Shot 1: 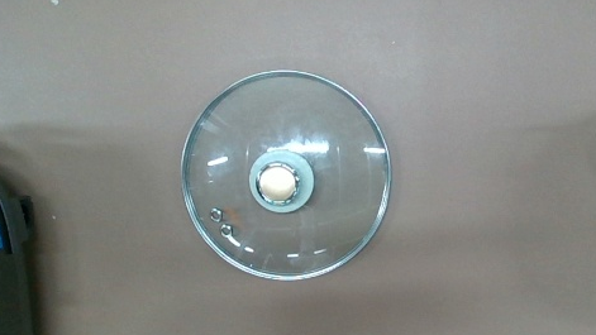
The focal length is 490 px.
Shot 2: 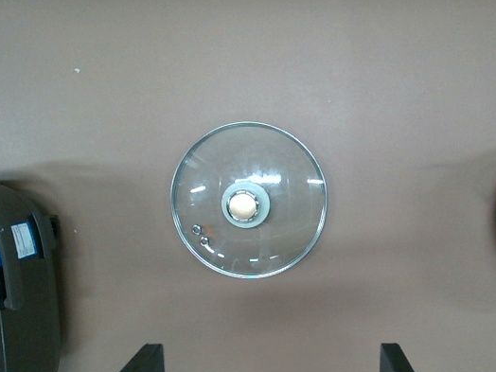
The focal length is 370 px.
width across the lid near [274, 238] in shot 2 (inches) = 9
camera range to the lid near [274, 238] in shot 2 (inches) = 23
